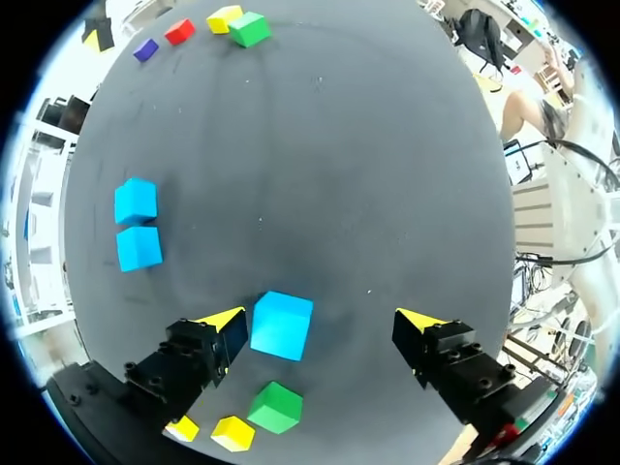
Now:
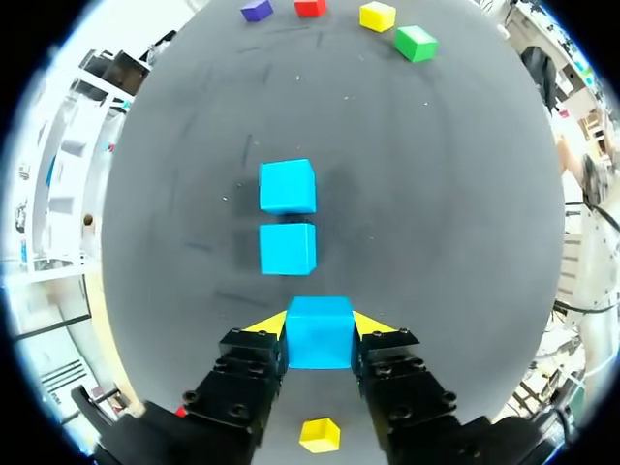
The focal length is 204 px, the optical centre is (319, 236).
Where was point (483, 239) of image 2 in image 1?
[328, 199]
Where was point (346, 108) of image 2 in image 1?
[180, 120]
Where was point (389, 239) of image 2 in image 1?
[207, 226]
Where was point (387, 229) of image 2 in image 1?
[204, 216]
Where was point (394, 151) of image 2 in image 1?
[210, 141]
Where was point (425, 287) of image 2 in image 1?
[254, 270]
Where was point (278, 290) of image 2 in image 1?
[149, 287]
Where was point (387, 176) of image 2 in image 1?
[203, 167]
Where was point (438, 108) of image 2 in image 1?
[263, 80]
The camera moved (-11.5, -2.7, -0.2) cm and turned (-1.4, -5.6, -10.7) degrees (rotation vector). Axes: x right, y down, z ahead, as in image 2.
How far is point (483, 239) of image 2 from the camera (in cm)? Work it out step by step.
Match in image 1: (328, 199)
Lens distortion: too large to triangulate
Depth ≈ 13.0 cm
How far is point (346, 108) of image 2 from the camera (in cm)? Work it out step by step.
Match in image 1: (180, 120)
Lens distortion: too large to triangulate
Depth ≈ 14.3 cm
